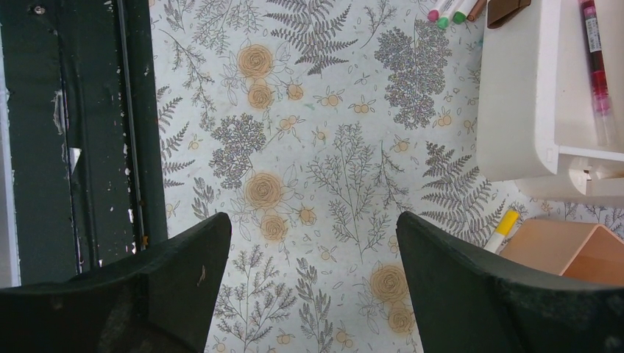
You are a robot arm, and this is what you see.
Suppose a check flags an error unless the yellow-capped marker near (501, 232) sits right of the gripper from the camera's view. Would the check pass?
=> yes
Of left or right, which half of the picture lacks the pink marker near (434, 15)?
=> left
If a conveyor moved the pink marker near (434, 15) sideways until it reached the gripper, would it carry the pink marker near (434, 15) left or right in the camera image?
=> left
Is the statement 'the yellow-capped marker near (501, 232) is to the right of the gripper, as the camera sees it' true or false?
=> true
